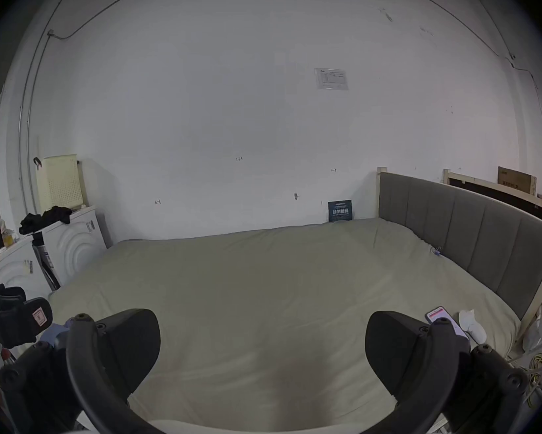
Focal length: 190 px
how far is the surface at (293, 143) from the surface at (179, 136) in real life
[m]
0.754
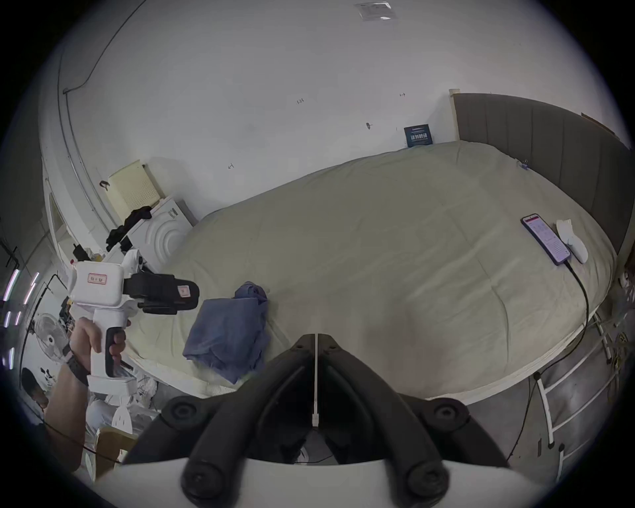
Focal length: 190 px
how far is the surface at (345, 171) from the surface at (240, 167) in real life
[m]
0.773
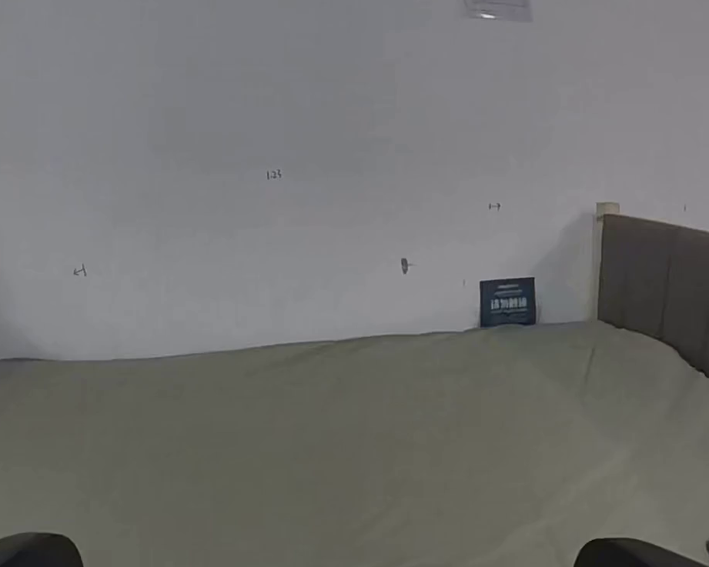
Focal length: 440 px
how far is the surface at (95, 191) from the surface at (214, 30) in real life
[m]
0.577
